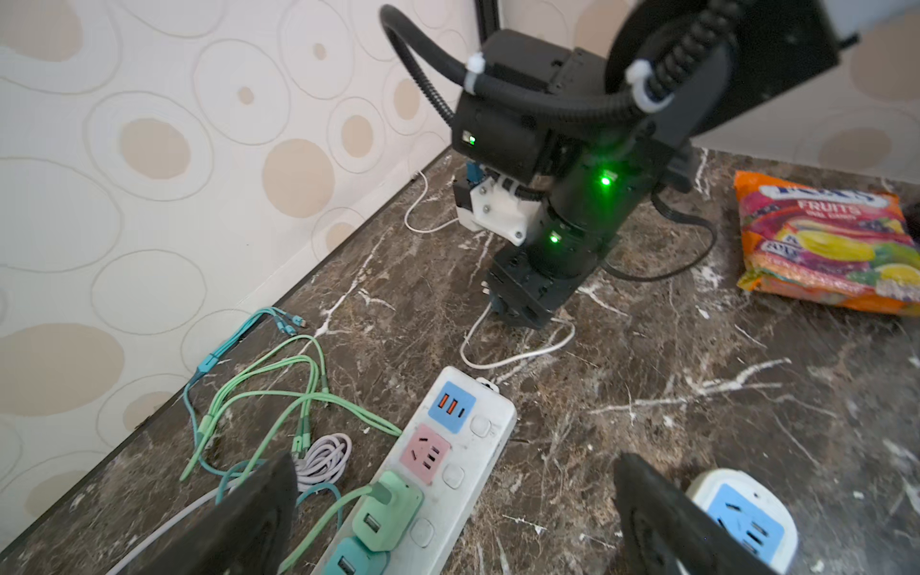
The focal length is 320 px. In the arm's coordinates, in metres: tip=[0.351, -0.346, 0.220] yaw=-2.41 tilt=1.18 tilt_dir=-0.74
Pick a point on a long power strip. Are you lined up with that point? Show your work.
Long power strip: at (445, 452)
Going straight down, the gripper lands at: (515, 539)
Gap right in the picture ≈ -0.048 m
Gap up in the picture ≈ 0.055 m
Picture right, in the arm's axes = (cos(yaw), sin(yaw)) = (cos(-2.41), sin(-2.41)) = (-0.744, -0.668)
Picture up, in the arm's axes = (-sin(yaw), cos(yaw)) = (0.668, -0.744)
Move = gap right × picture right + gap up × picture up = -0.048 × (-0.744, -0.668) + 0.055 × (0.668, -0.744) = (0.072, -0.009) m
Goal = tip + move = (0.351, -0.346) + (0.072, -0.009) = (0.423, -0.355) m
Distance to move = √(0.072² + (-0.009)²) = 0.073 m
Lined up (within 0.02 m)? 0.073 ≥ 0.02, so no
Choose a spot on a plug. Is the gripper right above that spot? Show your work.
Plug: at (381, 520)
Going straight down, the gripper lands at: (515, 539)
Gap right in the picture ≈ -0.080 m
Gap up in the picture ≈ 0.007 m
Picture right, in the arm's axes = (cos(yaw), sin(yaw)) = (cos(-2.41), sin(-2.41)) = (-0.744, -0.668)
Picture up, in the arm's axes = (-sin(yaw), cos(yaw)) = (0.668, -0.744)
Move = gap right × picture right + gap up × picture up = -0.080 × (-0.744, -0.668) + 0.007 × (0.668, -0.744) = (0.064, 0.048) m
Goal = tip + move = (0.351, -0.346) + (0.064, 0.048) = (0.415, -0.298) m
Distance to move = √(0.064² + 0.048²) = 0.080 m
Lined up (within 0.02 m)? 0.080 ≥ 0.02, so no
